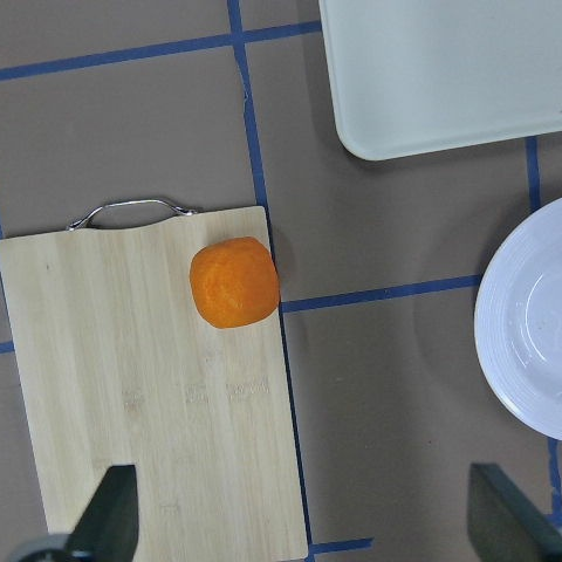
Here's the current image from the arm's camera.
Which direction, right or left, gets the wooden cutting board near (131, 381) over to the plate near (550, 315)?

Right.

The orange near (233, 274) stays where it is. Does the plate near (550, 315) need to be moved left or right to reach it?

Left.

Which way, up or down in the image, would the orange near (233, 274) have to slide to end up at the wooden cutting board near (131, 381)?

Down.

